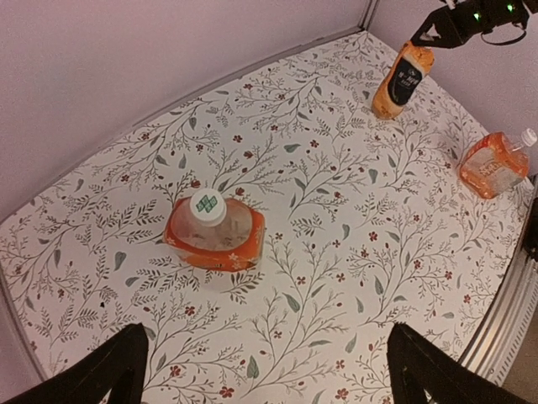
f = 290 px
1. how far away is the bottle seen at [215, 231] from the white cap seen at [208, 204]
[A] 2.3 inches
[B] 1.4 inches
[B] 1.4 inches
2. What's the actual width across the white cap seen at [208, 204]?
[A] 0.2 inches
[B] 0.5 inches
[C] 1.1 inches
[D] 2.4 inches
[C] 1.1 inches
